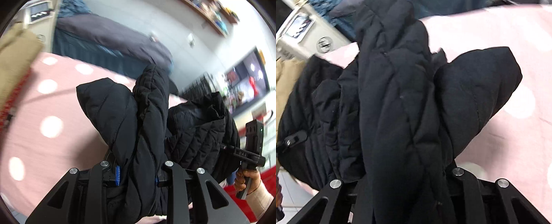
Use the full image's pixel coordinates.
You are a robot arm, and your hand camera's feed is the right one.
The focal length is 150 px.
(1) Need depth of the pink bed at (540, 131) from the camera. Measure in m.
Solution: 0.186
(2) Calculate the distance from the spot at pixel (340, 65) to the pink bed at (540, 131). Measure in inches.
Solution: 25.4
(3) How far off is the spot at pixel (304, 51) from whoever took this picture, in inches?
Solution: 33.2
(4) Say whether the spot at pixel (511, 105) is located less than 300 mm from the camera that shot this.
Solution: yes
